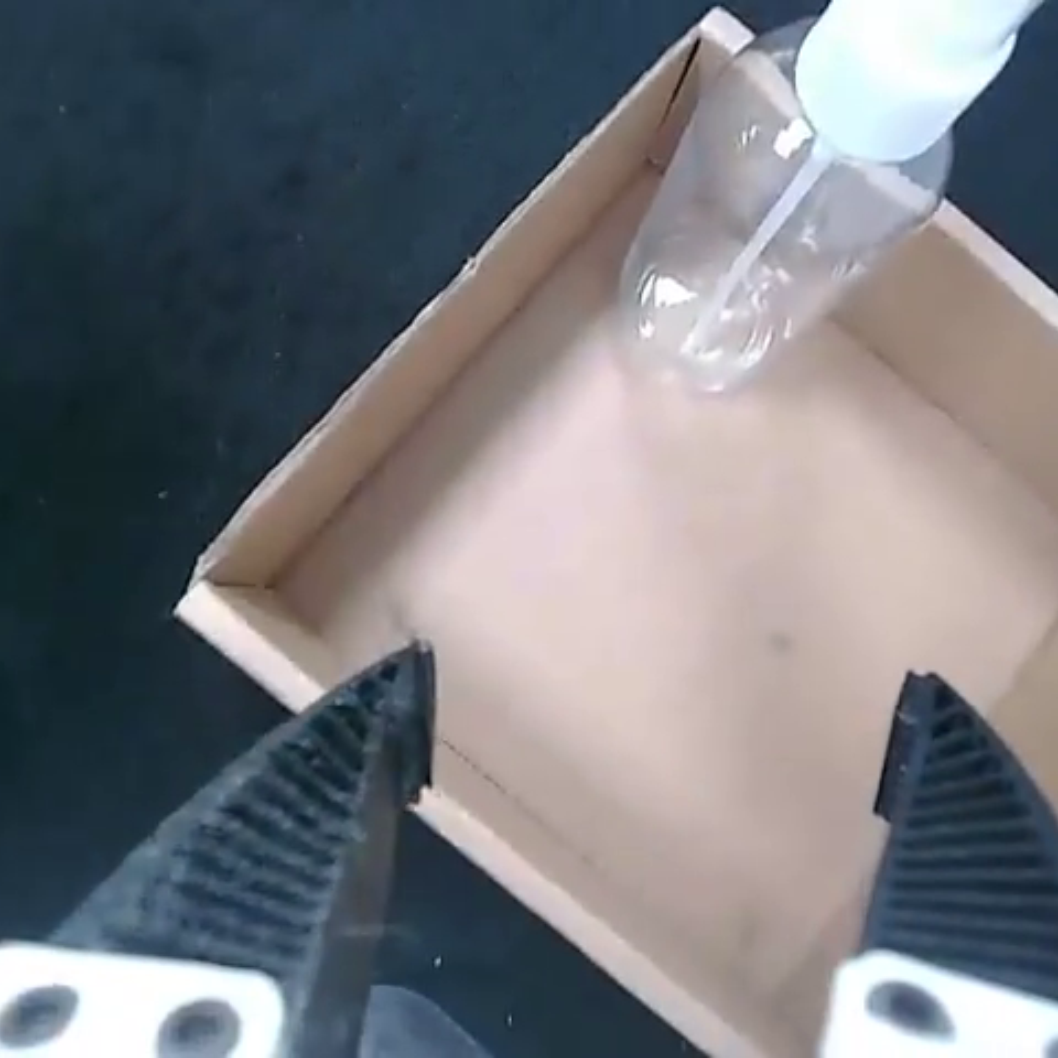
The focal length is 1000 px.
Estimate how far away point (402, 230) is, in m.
0.239
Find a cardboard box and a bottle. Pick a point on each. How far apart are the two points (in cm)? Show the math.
Cardboard box: at (675, 596), depth ≈ 23.9 cm
Bottle: at (814, 155), depth ≈ 14.3 cm
Difference across the image ≈ 7.1 cm
Depth difference = 23.9 - 14.3 = 9.6 cm
Straight-line distance = √(difference across the image² + depth difference²) = √(7.1² + 9.6²) = 11.9 cm
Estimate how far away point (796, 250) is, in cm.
16.4
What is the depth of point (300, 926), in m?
0.087
